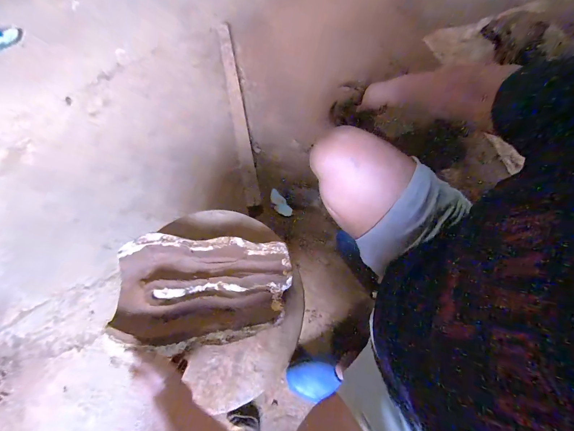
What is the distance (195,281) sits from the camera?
1.698 ft

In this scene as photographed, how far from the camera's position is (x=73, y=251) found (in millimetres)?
873

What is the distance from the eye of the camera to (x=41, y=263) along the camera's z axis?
864mm

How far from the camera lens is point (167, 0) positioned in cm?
118.0

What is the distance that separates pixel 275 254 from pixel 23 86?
1.390 meters

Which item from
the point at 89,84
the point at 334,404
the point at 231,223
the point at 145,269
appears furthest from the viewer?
the point at 89,84

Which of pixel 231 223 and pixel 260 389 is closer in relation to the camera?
pixel 260 389

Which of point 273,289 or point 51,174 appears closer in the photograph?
point 273,289

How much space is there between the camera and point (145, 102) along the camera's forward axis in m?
1.029

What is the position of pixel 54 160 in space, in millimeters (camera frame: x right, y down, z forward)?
(-884, -209, 980)

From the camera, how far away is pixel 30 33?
3.736 feet

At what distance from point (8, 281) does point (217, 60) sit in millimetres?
1077

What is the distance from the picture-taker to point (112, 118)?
3.378ft

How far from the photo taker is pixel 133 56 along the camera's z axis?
107.6 centimetres

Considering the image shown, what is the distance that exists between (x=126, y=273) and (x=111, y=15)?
48.83 inches

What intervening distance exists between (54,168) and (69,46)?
55.3cm

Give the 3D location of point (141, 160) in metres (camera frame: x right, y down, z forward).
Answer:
(-0.556, -0.210, 0.987)

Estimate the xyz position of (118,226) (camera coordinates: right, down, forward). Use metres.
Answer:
(-0.582, 0.038, 0.892)

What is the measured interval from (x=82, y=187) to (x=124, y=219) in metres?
0.216

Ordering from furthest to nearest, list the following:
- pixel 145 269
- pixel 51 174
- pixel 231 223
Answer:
1. pixel 51 174
2. pixel 231 223
3. pixel 145 269

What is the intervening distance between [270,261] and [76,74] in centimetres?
122.3

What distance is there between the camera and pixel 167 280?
515mm

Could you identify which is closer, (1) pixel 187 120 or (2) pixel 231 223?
(2) pixel 231 223
